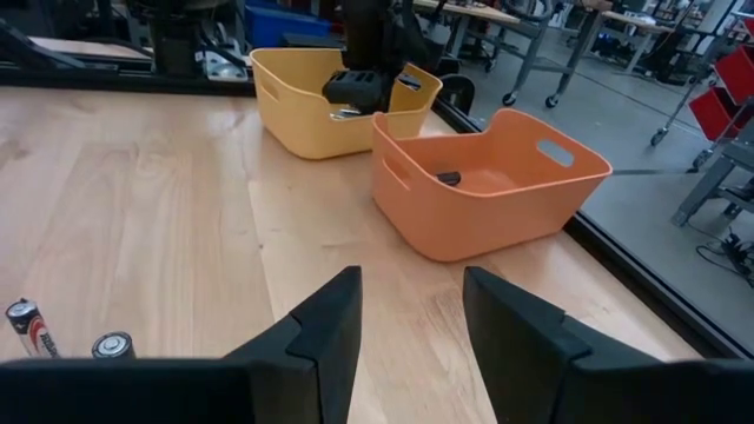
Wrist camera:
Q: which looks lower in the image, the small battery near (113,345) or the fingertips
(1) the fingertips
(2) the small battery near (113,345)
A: (2)
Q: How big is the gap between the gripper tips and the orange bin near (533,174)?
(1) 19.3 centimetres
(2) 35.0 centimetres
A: (2)
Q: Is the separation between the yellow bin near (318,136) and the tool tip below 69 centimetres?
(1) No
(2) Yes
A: (2)
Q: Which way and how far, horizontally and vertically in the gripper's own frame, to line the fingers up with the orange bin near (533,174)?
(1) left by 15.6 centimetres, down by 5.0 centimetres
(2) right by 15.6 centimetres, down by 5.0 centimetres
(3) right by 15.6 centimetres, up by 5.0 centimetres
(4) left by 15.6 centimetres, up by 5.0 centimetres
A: (2)
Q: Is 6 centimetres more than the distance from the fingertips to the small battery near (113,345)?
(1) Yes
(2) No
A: (2)
